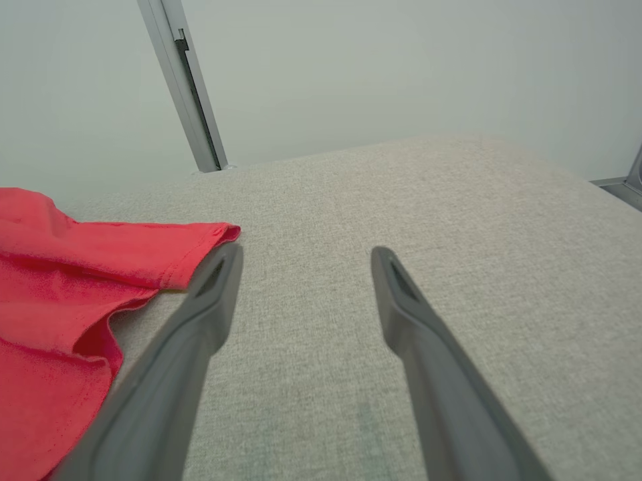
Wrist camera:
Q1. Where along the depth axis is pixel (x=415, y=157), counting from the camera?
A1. The camera is 36.1 centimeters from pixel (x=415, y=157).

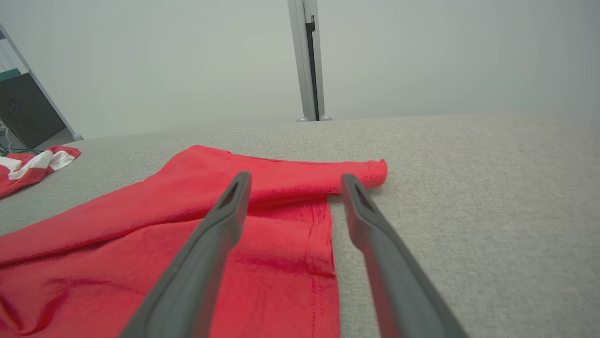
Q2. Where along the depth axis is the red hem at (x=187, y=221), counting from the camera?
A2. The camera is 19.3 centimeters from the red hem at (x=187, y=221).

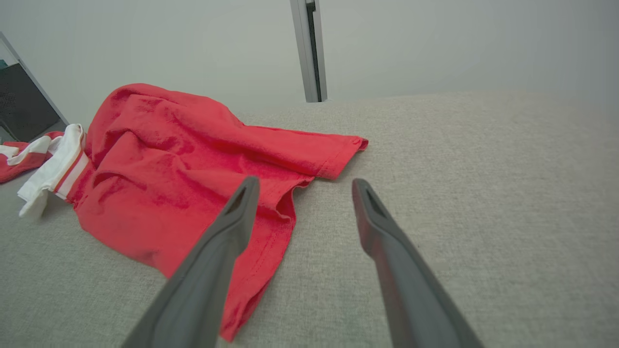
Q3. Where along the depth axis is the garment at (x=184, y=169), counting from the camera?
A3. The camera is 22.0 centimeters from the garment at (x=184, y=169).

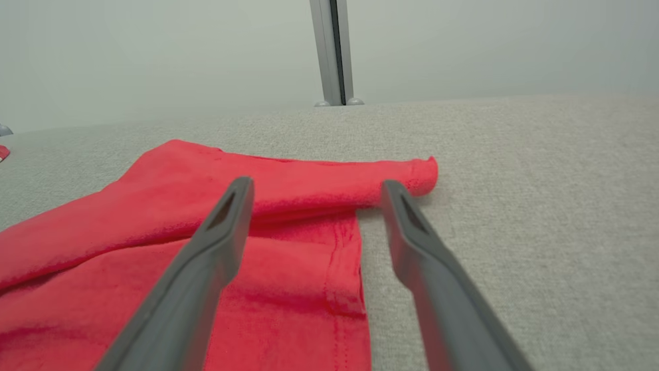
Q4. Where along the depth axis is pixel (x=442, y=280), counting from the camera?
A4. The camera is 7.5 centimeters from pixel (x=442, y=280).

